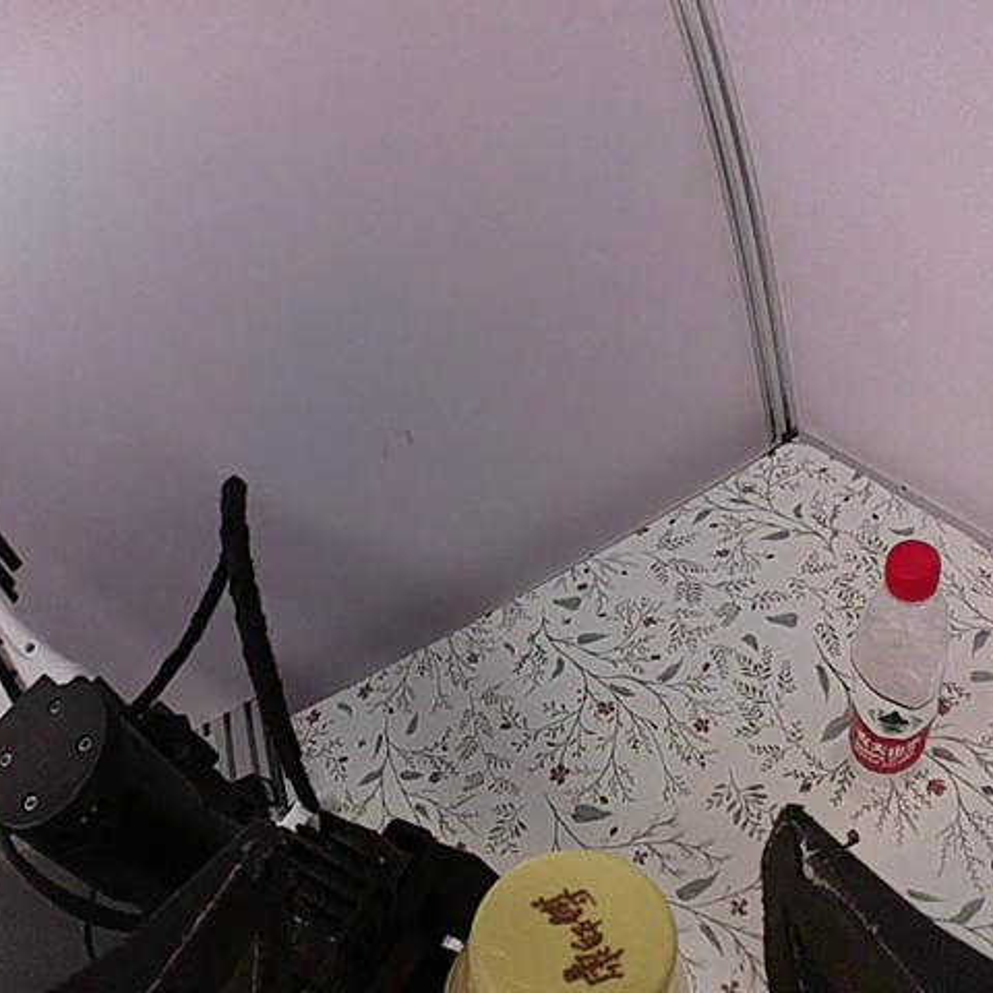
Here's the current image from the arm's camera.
L/R offset to the red cap at (915, 563): 212 mm to the right
closer to TCP (the yellow cap at (580, 921)/the labelled bottle at (900, 640)): the yellow cap
fingertips to the red-and-white label: 399 mm
